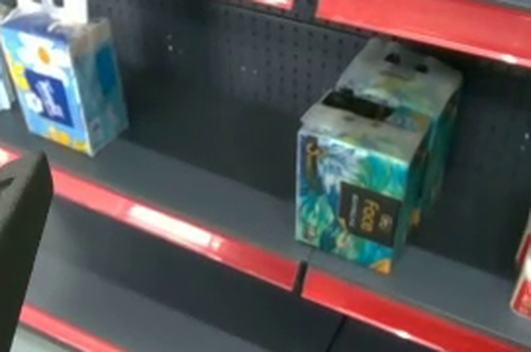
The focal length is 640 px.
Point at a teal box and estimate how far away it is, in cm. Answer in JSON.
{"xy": [359, 155], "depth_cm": 69.4}
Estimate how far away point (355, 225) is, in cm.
76.3
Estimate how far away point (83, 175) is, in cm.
92.3
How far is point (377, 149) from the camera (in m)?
0.685
